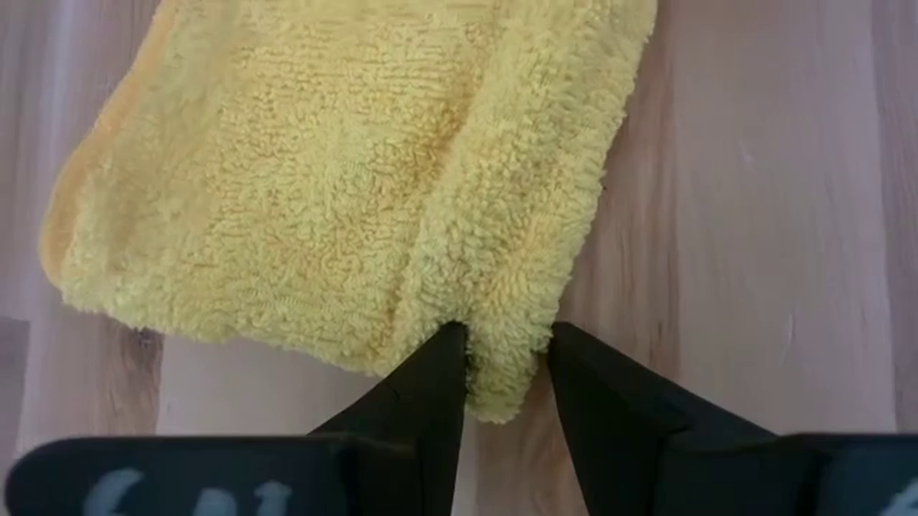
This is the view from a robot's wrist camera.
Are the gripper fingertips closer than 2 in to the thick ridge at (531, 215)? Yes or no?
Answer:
yes
